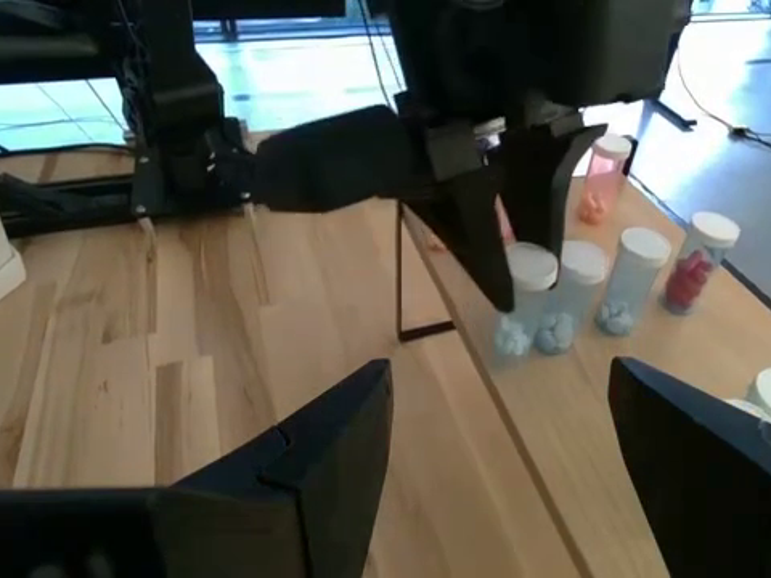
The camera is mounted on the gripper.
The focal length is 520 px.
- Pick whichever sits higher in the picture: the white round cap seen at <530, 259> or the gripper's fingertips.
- The white round cap seen at <530, 259>.
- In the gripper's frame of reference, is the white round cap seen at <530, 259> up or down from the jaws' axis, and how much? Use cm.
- Down by 2.1 centimetres.
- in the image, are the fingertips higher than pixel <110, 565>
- Yes.
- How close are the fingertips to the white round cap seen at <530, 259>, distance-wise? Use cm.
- Approx. 15.2 centimetres.
